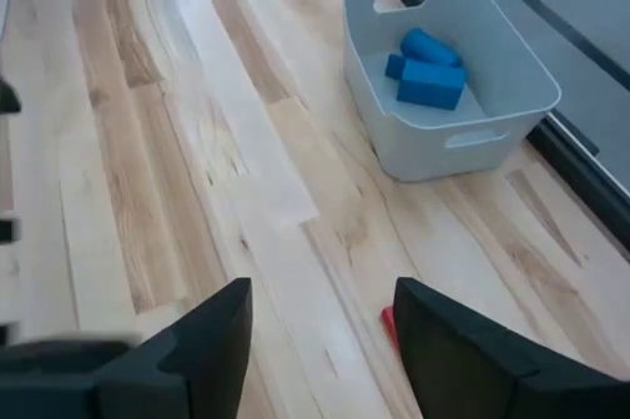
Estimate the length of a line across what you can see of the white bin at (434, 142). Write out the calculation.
Physical size ≈ 17.7 cm
Edges: (352, 90), (559, 90)
Apparent size = 559 - 352 = 207 px
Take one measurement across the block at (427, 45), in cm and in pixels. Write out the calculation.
Physical size ≈ 5.8 cm
Edges: (403, 40), (457, 53)
Apparent size = √((457 - 403)² + (53 - 40)²) = 56 px
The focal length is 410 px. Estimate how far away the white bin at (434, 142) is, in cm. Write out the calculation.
Distance = focal length · physical size / apparent size = 410 · 17.7 / 207 = 35.1 cm
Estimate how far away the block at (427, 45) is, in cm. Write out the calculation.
Distance = focal length · physical size / apparent size = 410 · 5.8 / 56 = 42.5 cm
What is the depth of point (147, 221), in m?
0.367
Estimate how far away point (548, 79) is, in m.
0.326
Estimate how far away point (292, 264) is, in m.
0.342
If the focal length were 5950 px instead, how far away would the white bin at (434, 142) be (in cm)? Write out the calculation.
Distance = focal length · physical size / apparent size = 5950 · 17.7 / 207 = 508.8 cm
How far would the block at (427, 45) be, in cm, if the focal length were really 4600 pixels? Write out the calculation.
Distance = focal length · physical size / apparent size = 4600 · 5.8 / 56 = 476.4 cm
